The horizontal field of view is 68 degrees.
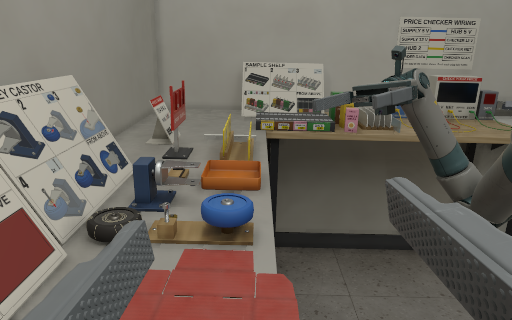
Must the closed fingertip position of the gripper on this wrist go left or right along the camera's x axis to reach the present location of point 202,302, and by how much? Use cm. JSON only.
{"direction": "left", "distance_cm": 8.1}

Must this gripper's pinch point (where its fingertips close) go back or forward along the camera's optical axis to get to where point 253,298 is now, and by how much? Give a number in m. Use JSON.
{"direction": "forward", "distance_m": 0.343}

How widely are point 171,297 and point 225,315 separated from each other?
0.288 ft

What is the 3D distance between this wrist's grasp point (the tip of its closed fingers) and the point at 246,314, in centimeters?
35.7

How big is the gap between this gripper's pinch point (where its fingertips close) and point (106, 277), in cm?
8.5

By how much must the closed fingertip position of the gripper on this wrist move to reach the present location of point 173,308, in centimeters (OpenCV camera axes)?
(-11.9, 17.1, 31.8)

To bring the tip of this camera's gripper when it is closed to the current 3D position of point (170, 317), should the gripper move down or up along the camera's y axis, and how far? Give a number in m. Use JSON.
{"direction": "down", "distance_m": 0.177}

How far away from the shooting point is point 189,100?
2129 millimetres

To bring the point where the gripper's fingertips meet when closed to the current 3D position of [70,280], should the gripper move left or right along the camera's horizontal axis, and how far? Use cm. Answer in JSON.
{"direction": "left", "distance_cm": 7.7}

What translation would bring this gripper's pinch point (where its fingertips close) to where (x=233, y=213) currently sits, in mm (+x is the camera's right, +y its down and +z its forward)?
(-45, 62, 467)

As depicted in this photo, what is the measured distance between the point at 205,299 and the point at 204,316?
0.117ft

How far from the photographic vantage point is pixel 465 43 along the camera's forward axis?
202.8cm

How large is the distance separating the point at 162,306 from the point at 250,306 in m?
0.122

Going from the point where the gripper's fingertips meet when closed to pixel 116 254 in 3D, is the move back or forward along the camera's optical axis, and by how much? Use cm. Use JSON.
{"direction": "back", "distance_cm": 3.9}

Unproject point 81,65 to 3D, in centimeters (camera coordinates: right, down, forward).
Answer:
(-54.3, -29.4, 118.7)

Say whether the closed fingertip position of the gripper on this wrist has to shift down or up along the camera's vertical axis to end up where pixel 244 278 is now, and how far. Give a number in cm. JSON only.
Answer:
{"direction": "down", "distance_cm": 15.2}

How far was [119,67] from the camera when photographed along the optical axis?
151.2cm

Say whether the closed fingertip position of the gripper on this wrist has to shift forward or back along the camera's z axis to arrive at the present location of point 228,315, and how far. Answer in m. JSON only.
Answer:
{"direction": "forward", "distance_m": 0.307}

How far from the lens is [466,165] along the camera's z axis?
89.4cm

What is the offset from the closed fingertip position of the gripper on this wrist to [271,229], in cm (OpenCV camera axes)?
(2.5, 10.6, 55.4)
